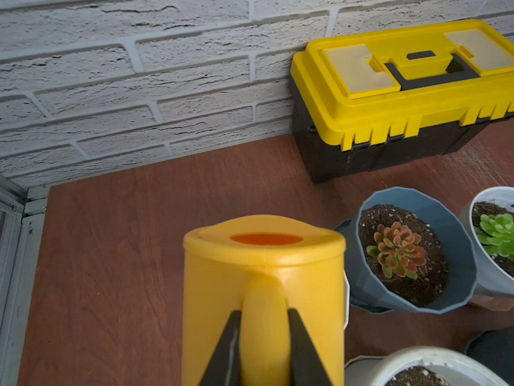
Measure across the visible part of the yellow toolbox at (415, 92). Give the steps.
True size ≈ 22.2 cm
Edges: (401, 28), (429, 156)
Size in the image = √((429 - 401)² + (156 - 28)²) = 131 px
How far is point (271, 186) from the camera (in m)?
0.456
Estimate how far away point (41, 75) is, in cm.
30.9
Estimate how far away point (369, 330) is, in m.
0.333
